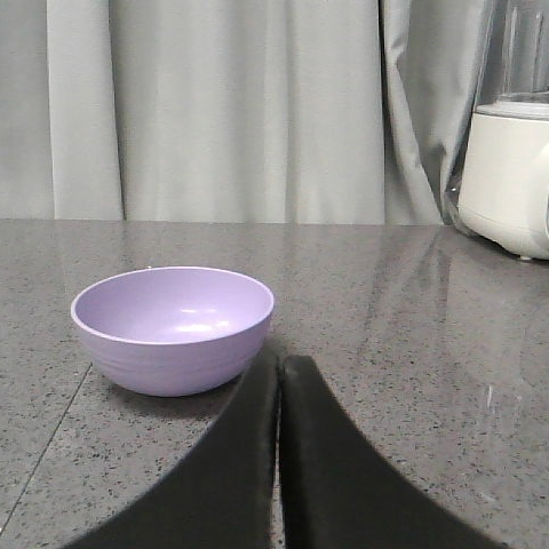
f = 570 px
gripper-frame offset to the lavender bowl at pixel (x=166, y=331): 3 inches left, 5 inches down, 11 inches forward.
